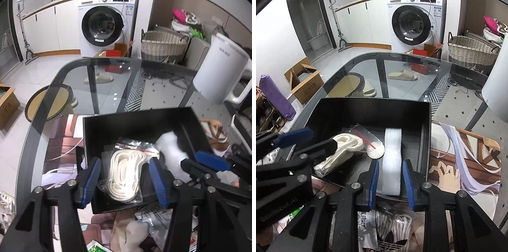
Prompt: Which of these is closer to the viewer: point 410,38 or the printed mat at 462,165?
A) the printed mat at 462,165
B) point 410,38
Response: A) the printed mat at 462,165

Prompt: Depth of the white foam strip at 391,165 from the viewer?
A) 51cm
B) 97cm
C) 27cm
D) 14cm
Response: D) 14cm

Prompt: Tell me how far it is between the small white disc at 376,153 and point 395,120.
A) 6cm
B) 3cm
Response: A) 6cm

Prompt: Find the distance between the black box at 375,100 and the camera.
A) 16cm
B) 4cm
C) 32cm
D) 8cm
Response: A) 16cm

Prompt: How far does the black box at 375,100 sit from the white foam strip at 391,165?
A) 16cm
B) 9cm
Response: B) 9cm

